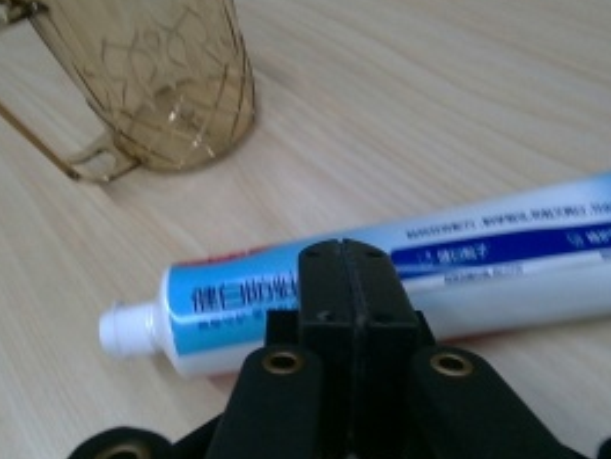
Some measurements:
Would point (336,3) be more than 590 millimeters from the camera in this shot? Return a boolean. False
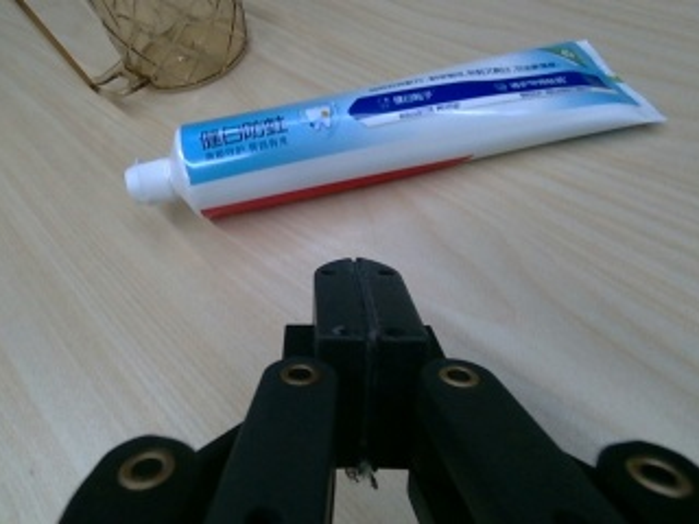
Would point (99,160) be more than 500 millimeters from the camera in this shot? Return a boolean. False
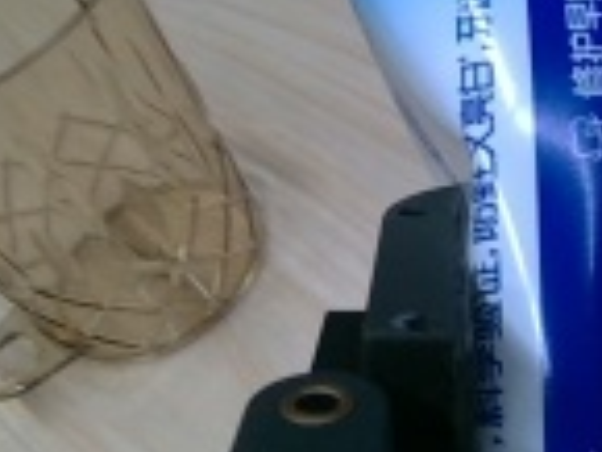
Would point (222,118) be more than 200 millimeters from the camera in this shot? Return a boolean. True
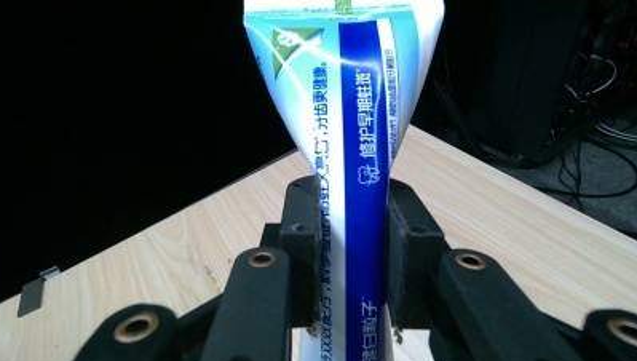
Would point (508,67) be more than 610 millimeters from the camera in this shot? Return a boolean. True
